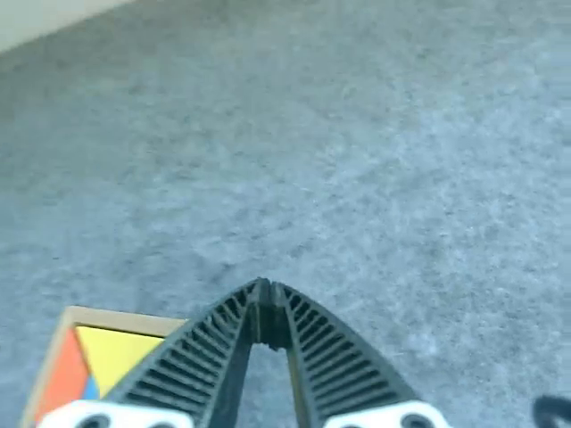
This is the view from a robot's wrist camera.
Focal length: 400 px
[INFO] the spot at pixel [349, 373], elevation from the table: 4.3 inches
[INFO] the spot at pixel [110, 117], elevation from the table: 0.0 inches
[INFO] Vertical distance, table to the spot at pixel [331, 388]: 4.5 inches
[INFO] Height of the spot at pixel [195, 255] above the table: 0.0 inches
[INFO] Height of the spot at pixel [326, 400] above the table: 4.6 inches
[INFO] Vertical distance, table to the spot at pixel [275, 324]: 3.6 inches
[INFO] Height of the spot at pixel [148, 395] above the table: 5.0 inches
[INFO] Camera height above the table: 8.0 inches
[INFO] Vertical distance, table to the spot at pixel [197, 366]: 4.7 inches
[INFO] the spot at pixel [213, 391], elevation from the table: 4.8 inches
